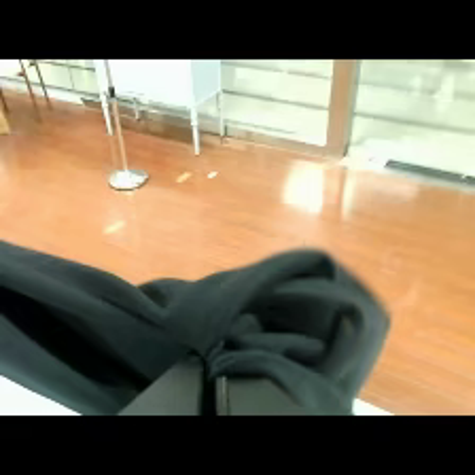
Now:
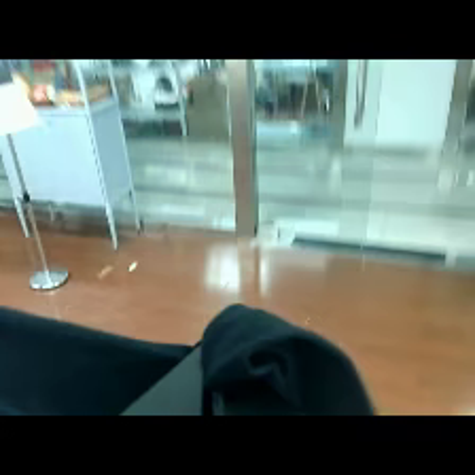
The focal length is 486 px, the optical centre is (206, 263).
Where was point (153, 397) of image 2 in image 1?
on the gripper
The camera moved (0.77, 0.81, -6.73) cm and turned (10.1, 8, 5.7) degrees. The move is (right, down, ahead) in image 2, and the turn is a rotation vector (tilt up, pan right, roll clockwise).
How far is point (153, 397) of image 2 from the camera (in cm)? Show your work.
Match in image 1: it moves with the camera, so can't triangulate
Estimated depth ≈ 14.1 cm
